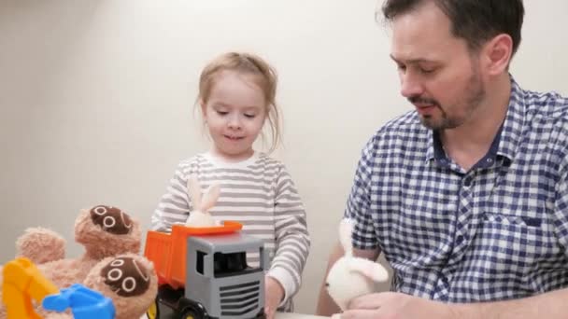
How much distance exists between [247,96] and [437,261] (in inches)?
17.9

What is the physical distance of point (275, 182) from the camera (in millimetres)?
1100

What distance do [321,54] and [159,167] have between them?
492mm

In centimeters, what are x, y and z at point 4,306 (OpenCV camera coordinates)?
(-31, 16, 62)

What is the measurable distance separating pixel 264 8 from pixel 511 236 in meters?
0.74

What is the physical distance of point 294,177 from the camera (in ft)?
4.24

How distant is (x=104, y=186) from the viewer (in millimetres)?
1448

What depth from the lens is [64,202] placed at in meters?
1.50

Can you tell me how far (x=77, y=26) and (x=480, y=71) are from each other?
3.36 feet

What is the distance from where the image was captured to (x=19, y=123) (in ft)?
4.98

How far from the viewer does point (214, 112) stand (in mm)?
1069

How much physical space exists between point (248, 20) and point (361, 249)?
0.59 metres

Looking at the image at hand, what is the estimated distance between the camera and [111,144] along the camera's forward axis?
1.43 metres

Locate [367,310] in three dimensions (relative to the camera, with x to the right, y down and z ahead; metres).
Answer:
(0.11, 0.20, 0.74)

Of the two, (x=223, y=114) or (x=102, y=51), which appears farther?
(x=102, y=51)

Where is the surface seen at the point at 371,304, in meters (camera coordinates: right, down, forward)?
(0.12, 0.19, 0.74)

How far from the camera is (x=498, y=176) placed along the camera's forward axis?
2.92 ft

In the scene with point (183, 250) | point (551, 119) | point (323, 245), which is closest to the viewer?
point (183, 250)

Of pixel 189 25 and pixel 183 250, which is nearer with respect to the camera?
pixel 183 250

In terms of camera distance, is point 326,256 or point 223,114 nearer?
point 223,114

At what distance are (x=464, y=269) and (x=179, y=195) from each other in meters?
0.53

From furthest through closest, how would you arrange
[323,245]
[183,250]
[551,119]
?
[323,245] → [551,119] → [183,250]

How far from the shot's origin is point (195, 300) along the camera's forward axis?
71cm
